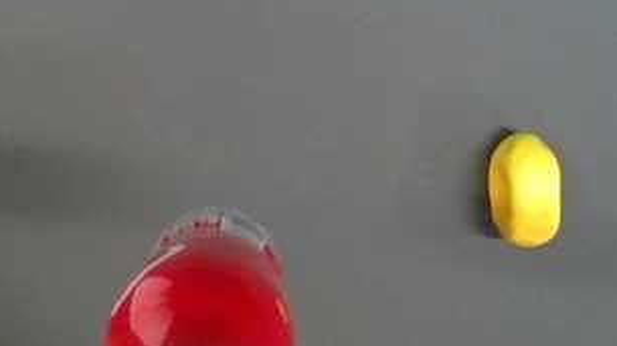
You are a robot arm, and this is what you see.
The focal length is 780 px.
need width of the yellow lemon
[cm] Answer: 4.8
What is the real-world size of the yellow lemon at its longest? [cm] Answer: 8.1
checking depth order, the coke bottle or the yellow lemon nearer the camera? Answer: coke bottle
